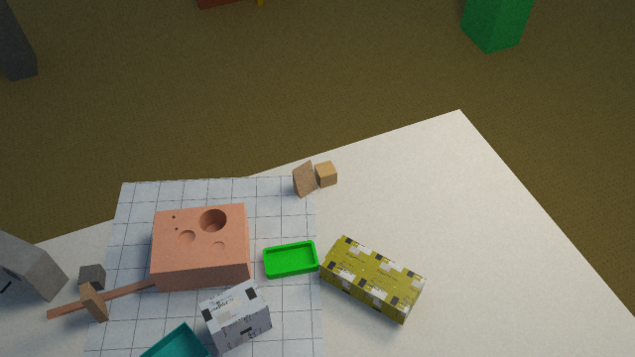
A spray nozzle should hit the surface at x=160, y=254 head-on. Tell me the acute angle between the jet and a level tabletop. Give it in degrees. 90 degrees
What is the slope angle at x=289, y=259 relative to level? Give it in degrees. 0 degrees
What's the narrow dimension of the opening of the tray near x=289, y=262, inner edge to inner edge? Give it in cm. 4.9 cm
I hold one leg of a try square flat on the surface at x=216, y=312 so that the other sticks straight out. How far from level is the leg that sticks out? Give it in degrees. 90 degrees
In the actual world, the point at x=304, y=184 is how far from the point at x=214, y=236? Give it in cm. 23.7 cm
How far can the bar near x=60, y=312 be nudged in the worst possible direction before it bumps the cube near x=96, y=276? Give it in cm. 1.0 cm
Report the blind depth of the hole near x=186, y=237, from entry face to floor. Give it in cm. 0.9 cm
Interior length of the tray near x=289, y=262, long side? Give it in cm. 9.2 cm
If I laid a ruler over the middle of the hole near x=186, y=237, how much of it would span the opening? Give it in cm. 3.3 cm
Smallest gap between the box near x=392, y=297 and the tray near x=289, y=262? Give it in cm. 1.1 cm
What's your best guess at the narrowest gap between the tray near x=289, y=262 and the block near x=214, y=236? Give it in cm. 2.6 cm
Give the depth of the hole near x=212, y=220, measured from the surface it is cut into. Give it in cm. 5.1 cm
